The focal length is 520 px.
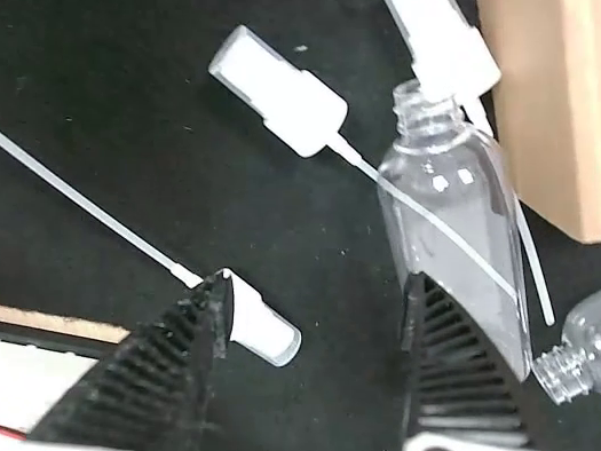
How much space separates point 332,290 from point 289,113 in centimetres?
8.0

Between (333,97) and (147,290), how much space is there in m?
0.11

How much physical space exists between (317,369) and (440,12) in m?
0.15

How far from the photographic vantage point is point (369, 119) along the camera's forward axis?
0.19 m

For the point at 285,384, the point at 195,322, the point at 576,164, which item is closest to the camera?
the point at 195,322

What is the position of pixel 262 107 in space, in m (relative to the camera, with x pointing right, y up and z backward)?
(-0.012, 0.038, -0.167)

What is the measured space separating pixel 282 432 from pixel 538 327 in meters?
0.12

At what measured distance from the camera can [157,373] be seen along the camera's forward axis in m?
0.10

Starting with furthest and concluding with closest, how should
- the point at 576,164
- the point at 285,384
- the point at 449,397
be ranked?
the point at 285,384
the point at 576,164
the point at 449,397

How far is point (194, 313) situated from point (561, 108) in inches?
4.30

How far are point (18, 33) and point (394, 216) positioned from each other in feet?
0.45

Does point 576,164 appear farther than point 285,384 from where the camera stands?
No

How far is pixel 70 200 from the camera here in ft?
0.62

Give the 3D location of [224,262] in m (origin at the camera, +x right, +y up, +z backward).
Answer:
(-0.030, -0.015, -0.204)

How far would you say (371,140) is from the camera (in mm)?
192

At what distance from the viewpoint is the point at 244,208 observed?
19.7 centimetres

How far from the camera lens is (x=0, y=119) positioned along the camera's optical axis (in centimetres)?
17.8

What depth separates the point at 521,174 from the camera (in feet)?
0.58

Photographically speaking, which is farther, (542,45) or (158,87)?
(158,87)

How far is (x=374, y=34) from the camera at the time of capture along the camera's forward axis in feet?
0.59

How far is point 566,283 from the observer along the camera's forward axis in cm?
21.6

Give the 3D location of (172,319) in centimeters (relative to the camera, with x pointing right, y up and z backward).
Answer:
(-2.8, -2.1, -11.2)

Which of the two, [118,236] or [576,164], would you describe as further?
[118,236]
